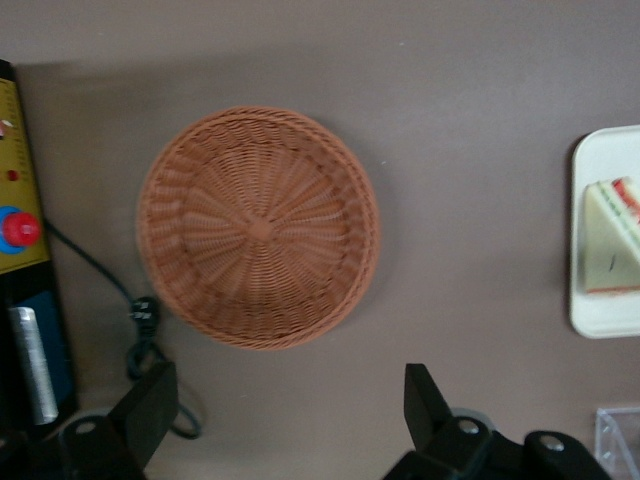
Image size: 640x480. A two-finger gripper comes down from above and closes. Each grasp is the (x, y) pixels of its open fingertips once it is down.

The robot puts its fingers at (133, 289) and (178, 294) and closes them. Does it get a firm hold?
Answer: No

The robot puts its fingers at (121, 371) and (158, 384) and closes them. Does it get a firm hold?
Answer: No

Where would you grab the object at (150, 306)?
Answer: [[133, 333], [162, 341]]

